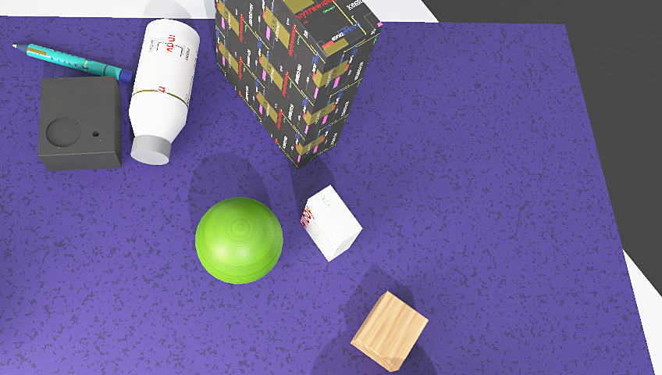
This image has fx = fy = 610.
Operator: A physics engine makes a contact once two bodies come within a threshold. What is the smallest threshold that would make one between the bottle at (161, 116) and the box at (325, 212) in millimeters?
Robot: 117
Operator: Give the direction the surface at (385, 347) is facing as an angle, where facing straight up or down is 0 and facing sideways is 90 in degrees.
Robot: 0
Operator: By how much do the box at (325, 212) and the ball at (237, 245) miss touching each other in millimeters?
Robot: 24
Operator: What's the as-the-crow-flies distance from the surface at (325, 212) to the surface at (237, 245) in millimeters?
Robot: 71
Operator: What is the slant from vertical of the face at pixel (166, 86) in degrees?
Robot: 73
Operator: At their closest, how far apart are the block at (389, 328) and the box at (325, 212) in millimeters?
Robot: 48
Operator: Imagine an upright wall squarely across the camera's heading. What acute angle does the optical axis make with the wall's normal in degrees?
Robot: 68
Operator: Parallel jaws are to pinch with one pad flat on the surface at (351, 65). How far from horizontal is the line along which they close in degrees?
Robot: 0
